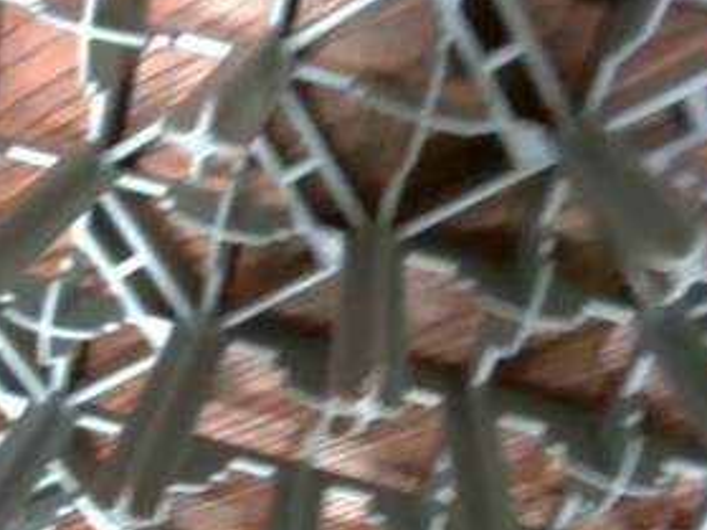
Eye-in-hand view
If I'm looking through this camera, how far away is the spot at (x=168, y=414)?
It's about 172 mm away.

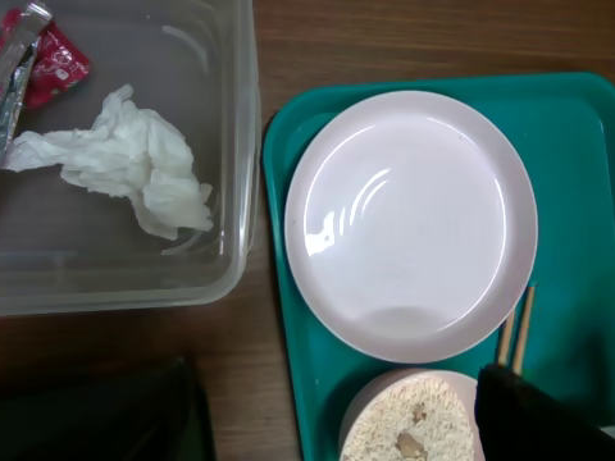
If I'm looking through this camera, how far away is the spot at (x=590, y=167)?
It's about 331 mm away.

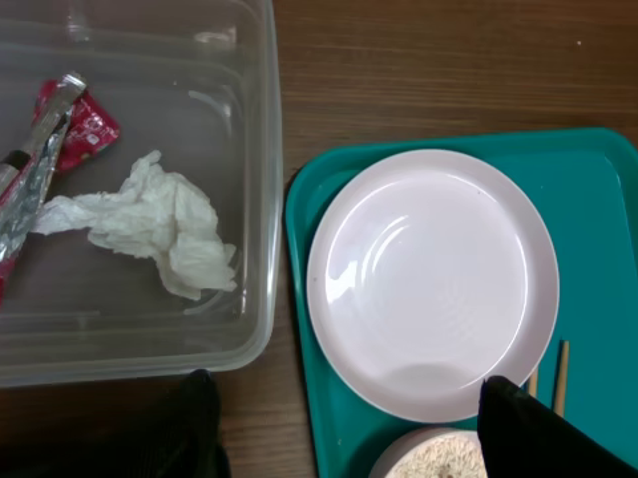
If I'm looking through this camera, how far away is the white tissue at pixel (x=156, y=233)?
It's about 249 mm away.

